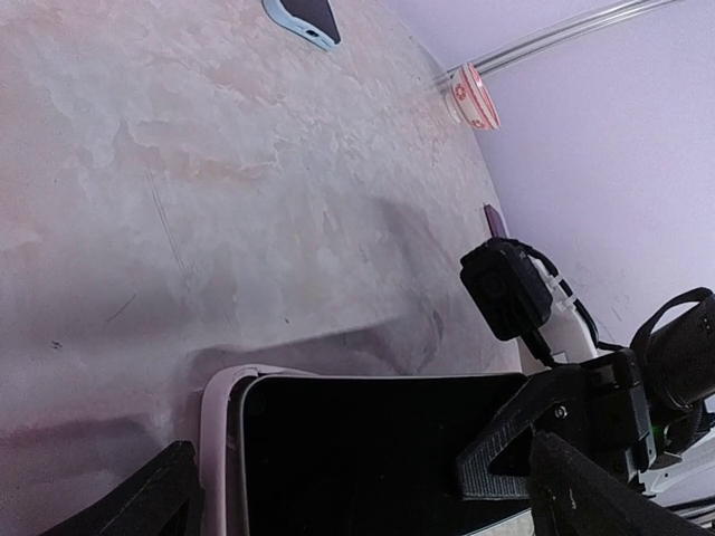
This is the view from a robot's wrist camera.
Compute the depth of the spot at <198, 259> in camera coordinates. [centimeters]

12.8 centimeters from the camera.

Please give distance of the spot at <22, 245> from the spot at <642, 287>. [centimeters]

79.7 centimeters

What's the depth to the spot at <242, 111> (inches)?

6.6 inches or so.

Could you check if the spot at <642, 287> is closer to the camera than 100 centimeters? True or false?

True

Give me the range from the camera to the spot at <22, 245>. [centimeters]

Estimated at 7.7 centimeters.

